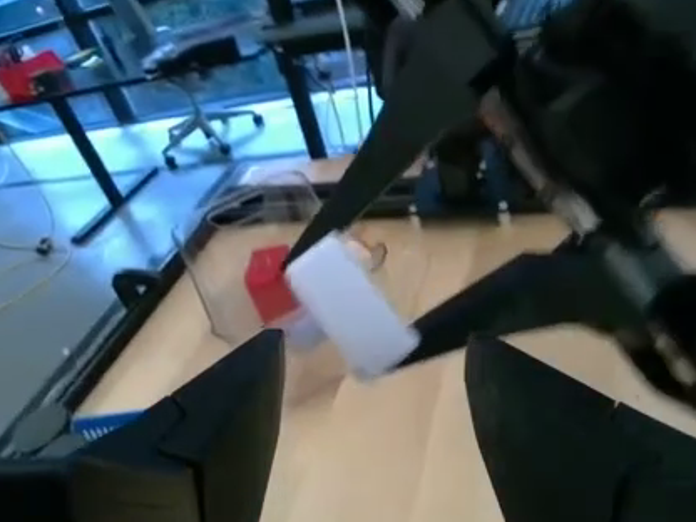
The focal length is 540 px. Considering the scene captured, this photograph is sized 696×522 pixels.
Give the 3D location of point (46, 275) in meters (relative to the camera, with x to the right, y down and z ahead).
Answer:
(-1.526, 0.071, 2.656)

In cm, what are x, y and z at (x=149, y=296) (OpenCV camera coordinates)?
(-25.4, 4.6, 68.3)

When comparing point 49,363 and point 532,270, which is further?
point 49,363

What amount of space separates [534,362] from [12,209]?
407.7 centimetres

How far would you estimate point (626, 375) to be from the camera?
0.443 metres

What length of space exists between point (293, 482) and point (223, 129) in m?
3.451

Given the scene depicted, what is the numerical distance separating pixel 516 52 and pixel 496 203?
0.511 m

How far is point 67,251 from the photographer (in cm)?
280.3

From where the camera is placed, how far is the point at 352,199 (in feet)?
0.507

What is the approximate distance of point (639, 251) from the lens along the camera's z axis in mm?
154

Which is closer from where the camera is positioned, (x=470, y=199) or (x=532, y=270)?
(x=532, y=270)

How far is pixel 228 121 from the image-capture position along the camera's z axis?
3.710 meters

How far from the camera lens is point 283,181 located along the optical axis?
2.767 feet

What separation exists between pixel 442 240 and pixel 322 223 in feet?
1.655

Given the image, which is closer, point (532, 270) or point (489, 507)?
point (532, 270)

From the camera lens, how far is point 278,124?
3.465m

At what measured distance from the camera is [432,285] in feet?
1.934

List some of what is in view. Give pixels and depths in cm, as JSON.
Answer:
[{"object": "white block", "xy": [360, 337], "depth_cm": 14.4}]
